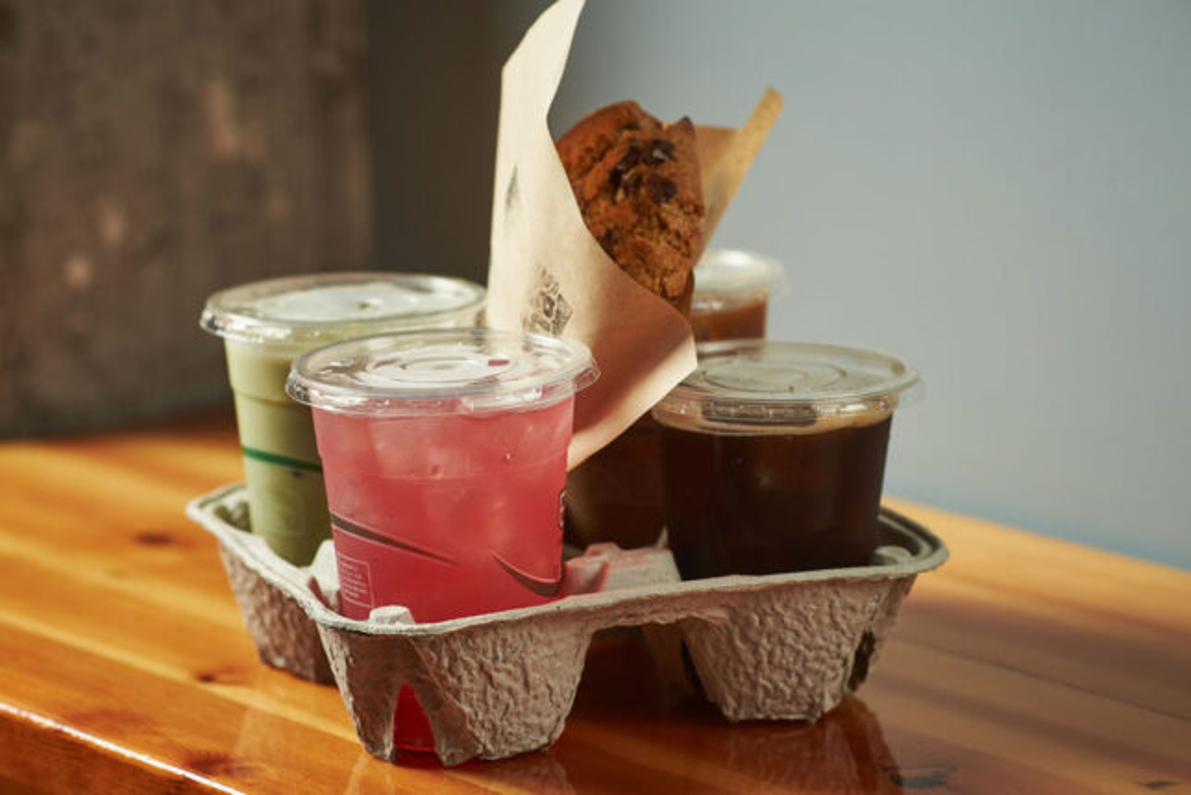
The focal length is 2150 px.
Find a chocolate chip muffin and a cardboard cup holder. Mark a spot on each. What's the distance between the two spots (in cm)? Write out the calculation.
Chocolate chip muffin: pixel (640, 195), depth ≈ 72.6 cm
Cardboard cup holder: pixel (548, 640), depth ≈ 69.6 cm
Gap across the image ≈ 15.0 cm
Depth gap = 72.6 − 69.6 = 3.0 cm
Straight-line distance = √(gap across the image² + depth gap²) = √(15.0² + 3.0²) = 15.3 cm
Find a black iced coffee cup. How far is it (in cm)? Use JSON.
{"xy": [777, 455], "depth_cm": 70.9}
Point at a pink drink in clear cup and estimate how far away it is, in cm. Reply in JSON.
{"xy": [442, 470], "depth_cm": 67.6}
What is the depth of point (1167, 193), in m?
0.912
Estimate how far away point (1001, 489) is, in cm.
101.0
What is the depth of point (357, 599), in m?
0.700
